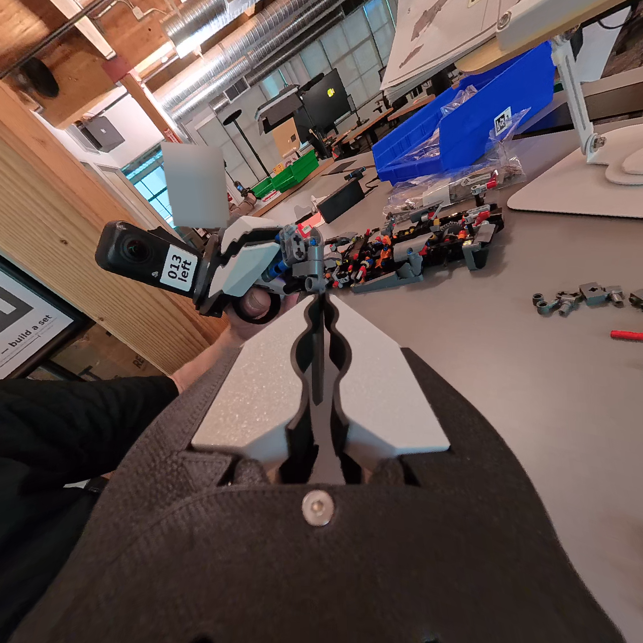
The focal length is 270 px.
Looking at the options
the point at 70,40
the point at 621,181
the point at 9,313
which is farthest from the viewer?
the point at 70,40

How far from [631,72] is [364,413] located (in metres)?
0.743

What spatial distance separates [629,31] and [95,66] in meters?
6.144

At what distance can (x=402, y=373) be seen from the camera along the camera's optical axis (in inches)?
3.30

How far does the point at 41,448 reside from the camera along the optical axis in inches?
10.93

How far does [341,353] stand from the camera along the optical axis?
0.101 meters

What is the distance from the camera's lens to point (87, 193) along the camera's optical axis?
539 millimetres

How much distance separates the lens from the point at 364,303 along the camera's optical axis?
1.192 feet

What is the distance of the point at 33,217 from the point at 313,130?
5.622 ft

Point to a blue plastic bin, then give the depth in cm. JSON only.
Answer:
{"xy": [487, 122], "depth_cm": 47.8}

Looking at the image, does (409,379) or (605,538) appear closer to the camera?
(409,379)

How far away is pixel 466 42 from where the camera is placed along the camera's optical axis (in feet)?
0.927

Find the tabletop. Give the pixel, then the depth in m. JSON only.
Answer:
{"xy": [504, 365], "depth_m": 0.203}

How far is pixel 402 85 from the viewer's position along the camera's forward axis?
1.150ft

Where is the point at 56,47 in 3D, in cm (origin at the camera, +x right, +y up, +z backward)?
(-334.4, 345.8, -339.9)

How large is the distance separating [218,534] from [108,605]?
0.051ft

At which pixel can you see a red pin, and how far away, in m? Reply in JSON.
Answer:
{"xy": [626, 335], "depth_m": 0.171}

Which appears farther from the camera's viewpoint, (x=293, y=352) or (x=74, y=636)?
(x=293, y=352)

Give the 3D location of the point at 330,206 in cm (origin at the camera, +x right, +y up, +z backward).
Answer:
(2.3, 30.7, -72.3)

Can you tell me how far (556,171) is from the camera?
1.119ft
